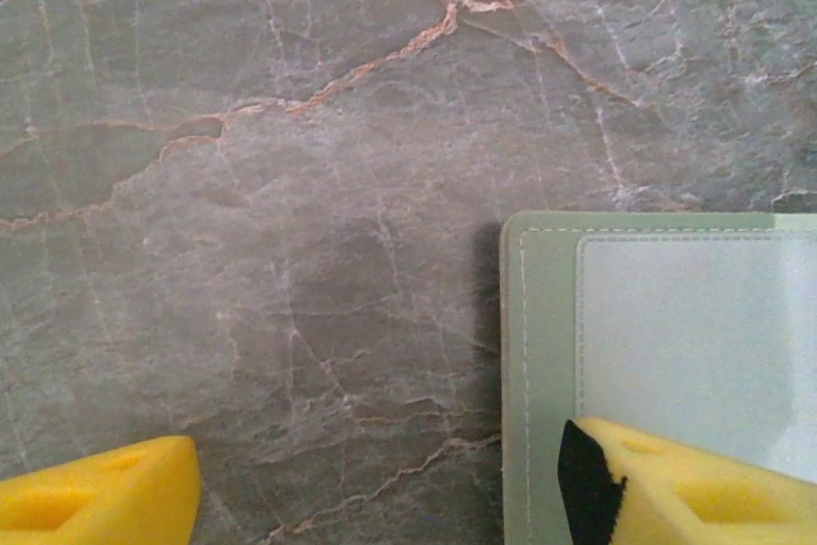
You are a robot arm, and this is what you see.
To aim at the sage-green card holder near (666, 323), where should the TCP go, across and up or down? (in inches)

Right by 2.3 in and up by 0.5 in.

if the hand moves 2.1 in straight ahead, does it still fall short of the sage-green card holder near (666, 323)

No.

